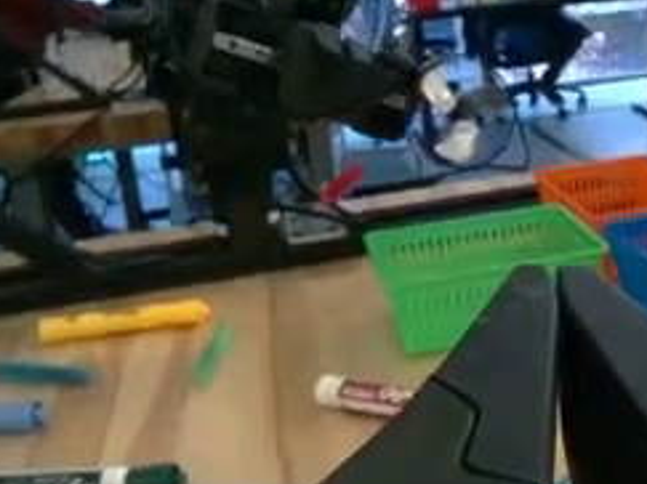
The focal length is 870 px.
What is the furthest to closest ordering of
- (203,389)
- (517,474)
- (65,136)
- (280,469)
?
(65,136) > (203,389) > (280,469) > (517,474)

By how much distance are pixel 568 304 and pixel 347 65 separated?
0.504 m

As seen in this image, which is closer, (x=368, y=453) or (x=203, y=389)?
(x=368, y=453)

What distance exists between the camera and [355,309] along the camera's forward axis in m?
0.668

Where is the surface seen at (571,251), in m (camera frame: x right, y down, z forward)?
(0.179, 0.007, 0.615)

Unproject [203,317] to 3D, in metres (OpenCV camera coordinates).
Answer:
(-0.086, 0.055, 0.686)

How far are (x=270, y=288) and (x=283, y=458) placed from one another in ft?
0.866

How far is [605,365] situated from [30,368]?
603mm

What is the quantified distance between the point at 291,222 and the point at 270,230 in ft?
0.124

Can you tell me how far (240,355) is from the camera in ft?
2.048

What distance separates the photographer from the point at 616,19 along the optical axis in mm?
4372

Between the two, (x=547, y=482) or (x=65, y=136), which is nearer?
(x=547, y=482)

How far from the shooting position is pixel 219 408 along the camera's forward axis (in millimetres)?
558

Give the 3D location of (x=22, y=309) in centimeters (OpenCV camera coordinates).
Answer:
(-23.8, 5.3, 76.6)

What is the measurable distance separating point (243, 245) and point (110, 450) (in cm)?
27.6

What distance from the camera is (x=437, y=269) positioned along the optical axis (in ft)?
2.152

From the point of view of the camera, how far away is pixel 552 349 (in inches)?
3.14

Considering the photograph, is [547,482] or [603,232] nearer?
[547,482]

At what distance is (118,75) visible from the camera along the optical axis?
76.96 inches

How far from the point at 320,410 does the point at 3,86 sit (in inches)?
65.84

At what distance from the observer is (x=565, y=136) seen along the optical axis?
4104mm

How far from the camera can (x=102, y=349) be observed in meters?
0.668

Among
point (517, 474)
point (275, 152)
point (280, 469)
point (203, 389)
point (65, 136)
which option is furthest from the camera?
point (65, 136)
